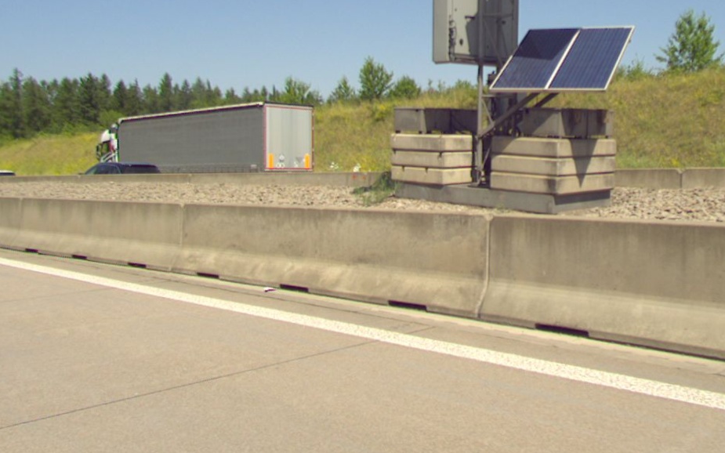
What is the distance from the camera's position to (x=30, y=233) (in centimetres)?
1611

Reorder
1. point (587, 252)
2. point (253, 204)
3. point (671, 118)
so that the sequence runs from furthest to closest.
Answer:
1. point (671, 118)
2. point (253, 204)
3. point (587, 252)

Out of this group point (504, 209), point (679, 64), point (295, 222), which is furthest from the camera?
point (679, 64)

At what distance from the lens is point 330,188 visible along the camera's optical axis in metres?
13.3

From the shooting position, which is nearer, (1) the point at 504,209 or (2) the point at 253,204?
(1) the point at 504,209

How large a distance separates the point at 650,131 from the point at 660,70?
7078 millimetres

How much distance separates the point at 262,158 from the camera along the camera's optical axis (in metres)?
33.4

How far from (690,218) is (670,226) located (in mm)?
1496

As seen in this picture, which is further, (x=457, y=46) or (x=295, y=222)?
(x=295, y=222)

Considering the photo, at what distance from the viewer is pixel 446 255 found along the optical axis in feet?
26.7

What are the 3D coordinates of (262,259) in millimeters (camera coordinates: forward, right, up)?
(10636, -1267, -405)

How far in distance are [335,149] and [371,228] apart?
2424cm

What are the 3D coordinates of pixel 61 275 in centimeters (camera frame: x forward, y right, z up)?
(1215, -431, -66)

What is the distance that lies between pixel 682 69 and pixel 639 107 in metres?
3.32

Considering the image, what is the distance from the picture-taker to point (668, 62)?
38119 millimetres

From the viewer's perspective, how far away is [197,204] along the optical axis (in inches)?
553

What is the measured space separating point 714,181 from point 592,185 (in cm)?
176

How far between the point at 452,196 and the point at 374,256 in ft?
4.36

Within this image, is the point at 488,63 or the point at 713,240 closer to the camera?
the point at 713,240

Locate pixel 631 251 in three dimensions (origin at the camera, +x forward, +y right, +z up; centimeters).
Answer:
(650, 230, -21)

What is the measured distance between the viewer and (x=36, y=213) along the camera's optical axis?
16.0 m

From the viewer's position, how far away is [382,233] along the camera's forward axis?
29.0 feet

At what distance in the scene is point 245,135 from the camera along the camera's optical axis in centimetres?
3436
